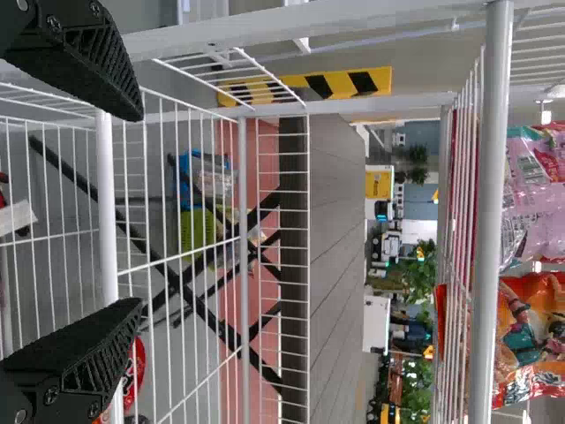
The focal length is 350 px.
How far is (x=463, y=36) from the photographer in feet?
4.174

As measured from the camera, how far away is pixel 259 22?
0.659 feet

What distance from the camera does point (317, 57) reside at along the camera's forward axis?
1.478m

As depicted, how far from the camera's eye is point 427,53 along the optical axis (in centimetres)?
132.0

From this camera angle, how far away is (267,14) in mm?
200

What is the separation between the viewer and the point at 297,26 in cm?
19.5

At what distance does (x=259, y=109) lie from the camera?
46.6 centimetres

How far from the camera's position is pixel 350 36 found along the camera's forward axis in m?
1.410

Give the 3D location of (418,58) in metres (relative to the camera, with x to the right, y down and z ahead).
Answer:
(0.528, -0.581, 1.335)

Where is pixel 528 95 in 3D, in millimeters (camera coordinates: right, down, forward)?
(268, -123, 373)

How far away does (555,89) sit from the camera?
0.362 meters
